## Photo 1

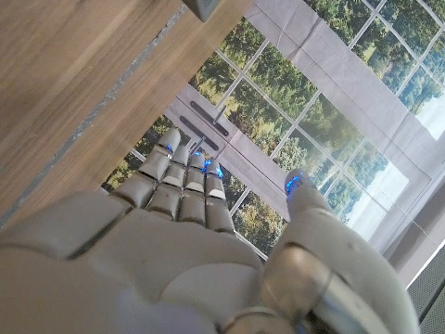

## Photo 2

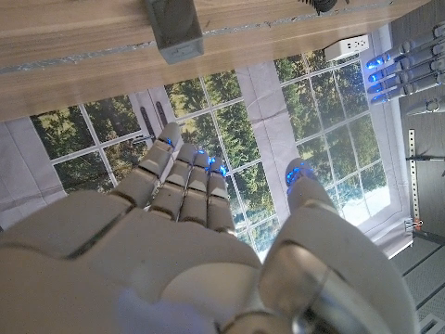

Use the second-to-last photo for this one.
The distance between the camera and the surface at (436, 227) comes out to 615 mm.
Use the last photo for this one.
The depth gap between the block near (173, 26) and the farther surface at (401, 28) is 1296 mm.
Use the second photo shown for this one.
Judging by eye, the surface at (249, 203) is 702 mm from the camera.
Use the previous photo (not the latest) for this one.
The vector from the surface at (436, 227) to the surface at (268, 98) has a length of 625 mm.
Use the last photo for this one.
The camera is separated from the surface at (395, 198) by 901 mm.
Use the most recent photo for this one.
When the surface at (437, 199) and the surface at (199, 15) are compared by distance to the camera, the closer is the surface at (199, 15).
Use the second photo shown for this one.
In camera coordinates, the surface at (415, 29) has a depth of 1475 mm.
